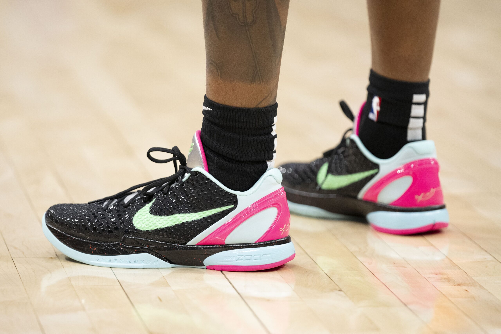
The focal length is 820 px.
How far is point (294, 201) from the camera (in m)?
1.271
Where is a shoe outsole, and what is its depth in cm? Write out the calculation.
Position in the image: (210, 263)
Edge pixels: (46, 237), (290, 259)
Span in pixels = √((290 - 46)² + (259 - 237)²) = 245 px
True span ≈ 31.3 cm
Distance = focal length × true span / span in pixels = 820 × 31.3 / 245 = 104.8 cm
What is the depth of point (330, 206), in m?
1.247
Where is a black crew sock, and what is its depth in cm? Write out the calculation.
Position in the image: (238, 142)
Edge pixels: (233, 107), (244, 190)
Span in pixels = √((244 - 233)² + (190 - 107)²) = 84 px
True span ≈ 10.5 cm
Distance = focal length × true span / span in pixels = 820 × 10.5 / 84 = 102.5 cm
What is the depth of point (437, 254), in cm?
113.8
